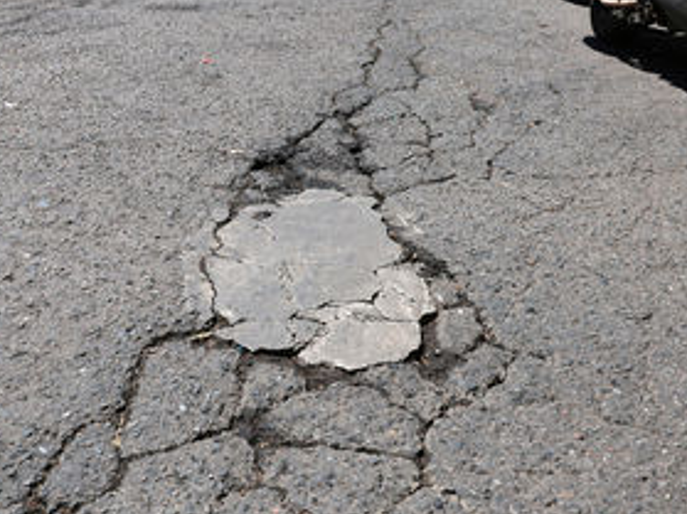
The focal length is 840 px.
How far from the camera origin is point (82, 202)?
230 cm

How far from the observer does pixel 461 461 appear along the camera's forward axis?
56.7 inches

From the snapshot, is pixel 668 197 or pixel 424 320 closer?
pixel 424 320

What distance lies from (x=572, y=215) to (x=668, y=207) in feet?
0.99

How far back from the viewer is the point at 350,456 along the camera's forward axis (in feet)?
4.72

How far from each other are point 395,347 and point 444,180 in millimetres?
980

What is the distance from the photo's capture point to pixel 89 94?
3.23m

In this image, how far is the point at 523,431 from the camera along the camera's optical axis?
1.51 meters

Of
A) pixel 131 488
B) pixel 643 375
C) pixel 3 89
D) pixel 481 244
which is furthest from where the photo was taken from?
pixel 3 89

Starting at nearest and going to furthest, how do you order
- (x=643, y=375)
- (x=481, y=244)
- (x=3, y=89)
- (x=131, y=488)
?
(x=131, y=488) < (x=643, y=375) < (x=481, y=244) < (x=3, y=89)

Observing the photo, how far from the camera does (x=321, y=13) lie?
5012 mm

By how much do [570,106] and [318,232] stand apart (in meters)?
1.60

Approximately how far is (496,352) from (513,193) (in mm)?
903

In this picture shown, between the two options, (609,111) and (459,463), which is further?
(609,111)

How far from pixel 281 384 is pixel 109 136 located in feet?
4.98

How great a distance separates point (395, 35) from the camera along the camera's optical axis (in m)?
4.49

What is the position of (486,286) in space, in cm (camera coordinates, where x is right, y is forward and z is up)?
(33, 200, -7)

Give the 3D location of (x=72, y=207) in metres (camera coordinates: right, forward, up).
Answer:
(-0.74, 2.27, 0.14)

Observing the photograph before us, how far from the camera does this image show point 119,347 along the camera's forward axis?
1679mm

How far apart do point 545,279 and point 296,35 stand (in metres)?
2.76

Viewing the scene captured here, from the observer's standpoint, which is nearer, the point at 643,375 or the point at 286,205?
the point at 643,375

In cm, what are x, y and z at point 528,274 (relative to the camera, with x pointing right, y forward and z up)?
(44, 206, -4)

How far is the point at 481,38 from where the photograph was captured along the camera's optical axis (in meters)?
4.51
